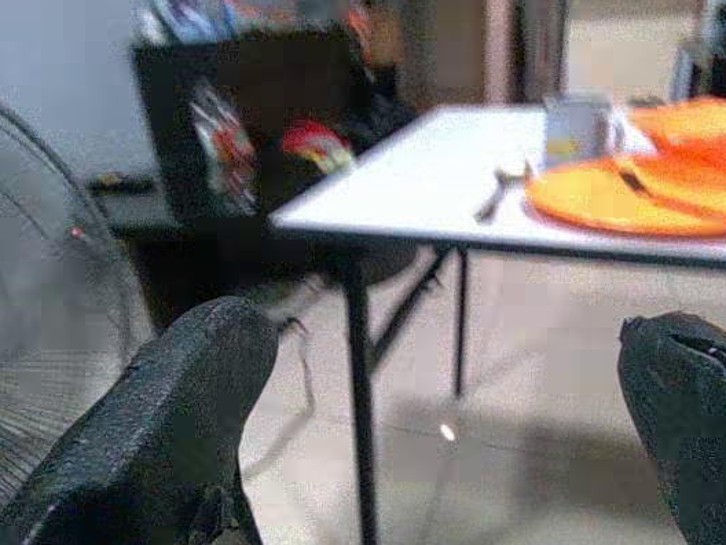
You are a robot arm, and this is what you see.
Need depth of point (711, 163) from the camera.
58 cm
Is it the case that point (358, 399) is closer to the camera than point (131, 443)?
no
What's the distance between point (66, 375) and point (358, 399)?
36 cm
Less than 70 cm from the camera: is that where point (567, 218) is?
yes
